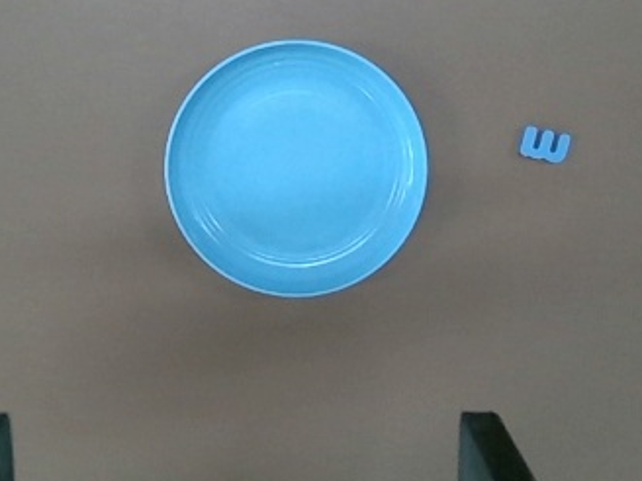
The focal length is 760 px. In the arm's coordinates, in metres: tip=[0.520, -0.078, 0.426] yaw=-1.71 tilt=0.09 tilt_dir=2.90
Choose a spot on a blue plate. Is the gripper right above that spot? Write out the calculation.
Blue plate: pixel (294, 145)
Spot straight below the gripper: (277, 126)
Error right in the picture ≈ 0.012 m
Error up in the picture ≈ -0.014 m
Picture right, in the arm's axes = (cos(yaw), sin(yaw)) = (cos(-1.71), sin(-1.71)) = (-0.139, -0.990)
Picture up, in the arm's axes = (-sin(yaw), cos(yaw)) = (0.990, -0.139)
Move = error right * picture right + error up * picture up = 0.012 * (-0.139, -0.990) + (-0.014) * (0.990, -0.139) = (-0.016, -0.010) m
Goal = tip + move = (0.520, -0.078) + (-0.016, -0.010) = (0.504, -0.088) m
Length of the move = sqrt((-0.016)^2 + (-0.010)^2) = 0.019 m
Lined up (within 0.02 m)? 0.019 < 0.02, so yes
